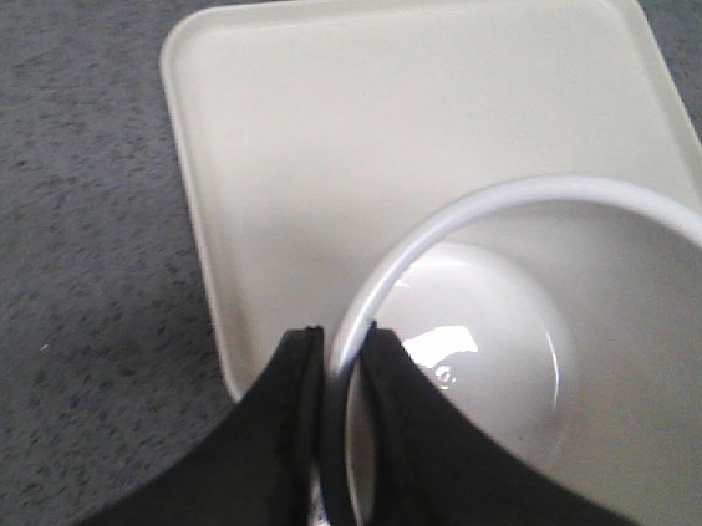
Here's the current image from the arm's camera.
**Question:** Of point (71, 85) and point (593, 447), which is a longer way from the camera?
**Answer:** point (71, 85)

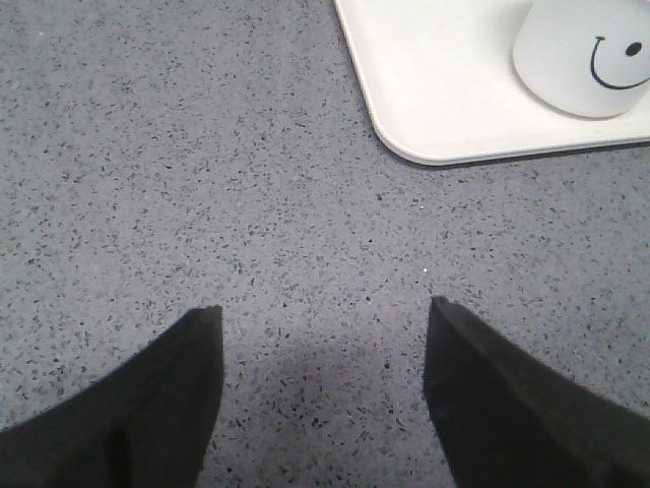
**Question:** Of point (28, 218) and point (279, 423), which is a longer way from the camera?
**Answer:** point (28, 218)

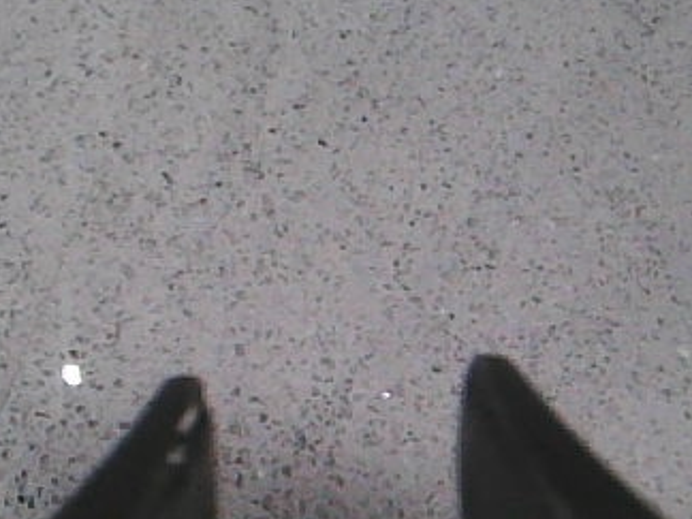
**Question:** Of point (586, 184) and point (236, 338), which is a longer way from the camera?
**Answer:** point (586, 184)

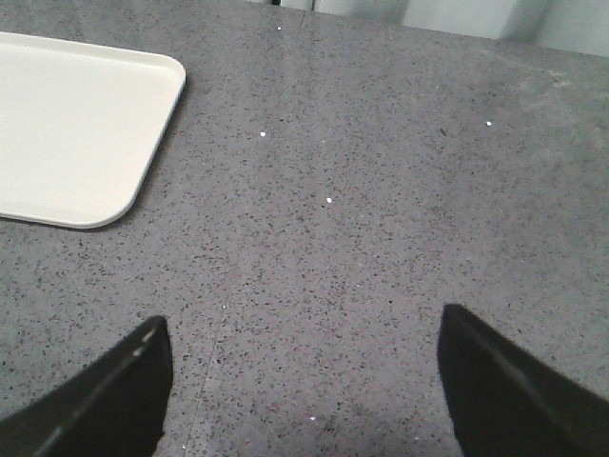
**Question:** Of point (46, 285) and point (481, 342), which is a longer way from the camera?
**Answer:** point (46, 285)

